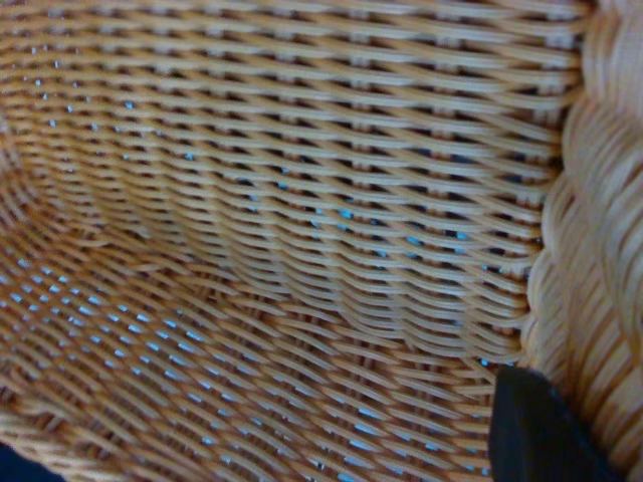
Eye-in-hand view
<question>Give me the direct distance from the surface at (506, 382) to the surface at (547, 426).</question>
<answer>Looks like 17 millimetres.</answer>
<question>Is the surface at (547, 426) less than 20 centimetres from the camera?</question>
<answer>Yes</answer>
